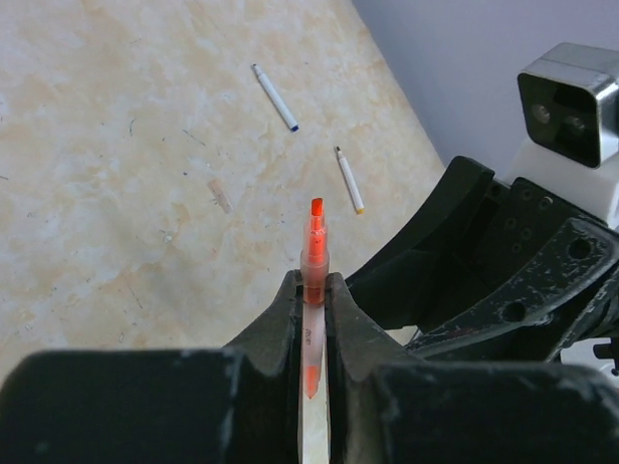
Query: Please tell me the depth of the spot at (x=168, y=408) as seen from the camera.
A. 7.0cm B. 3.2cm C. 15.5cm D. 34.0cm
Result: B.
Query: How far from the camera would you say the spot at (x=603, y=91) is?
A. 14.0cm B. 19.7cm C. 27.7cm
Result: A.
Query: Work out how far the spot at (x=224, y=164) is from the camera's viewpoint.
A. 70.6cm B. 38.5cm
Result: B.
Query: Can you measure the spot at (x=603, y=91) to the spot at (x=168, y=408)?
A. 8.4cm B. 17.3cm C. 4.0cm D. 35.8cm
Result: B.
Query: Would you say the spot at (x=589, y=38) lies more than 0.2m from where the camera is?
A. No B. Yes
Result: B.
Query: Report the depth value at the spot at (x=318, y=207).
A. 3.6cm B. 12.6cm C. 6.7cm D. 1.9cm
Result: B.
